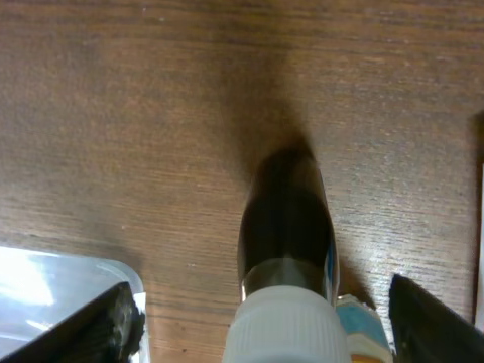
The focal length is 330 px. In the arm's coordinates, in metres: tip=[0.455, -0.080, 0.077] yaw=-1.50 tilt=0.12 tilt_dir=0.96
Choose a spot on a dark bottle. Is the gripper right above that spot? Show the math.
Dark bottle: at (287, 257)
Going straight down, the gripper lands at: (264, 190)
Error right in the picture ≈ 0.011 m
Error up in the picture ≈ 0.014 m (measured parallel to the ground, though from here the point appears below the landing spot)
Picture right, in the arm's axes = (cos(yaw), sin(yaw)) = (cos(-1.50), sin(-1.50)) = (0.071, -0.997)
Picture up, in the arm's axes = (-sin(yaw), cos(yaw)) = (0.997, 0.071)
Move = error right × picture right + error up × picture up = 0.011 × (0.071, -0.997) + 0.014 × (0.997, 0.071) = (0.015, -0.010) m
New position = tip + move = (0.455, -0.080) + (0.015, -0.010) = (0.470, -0.090) m
Length of the move = √(0.015² + (-0.010)²) = 0.018 m
Lined up (within 0.02 m)? 0.018 < 0.02, so yes
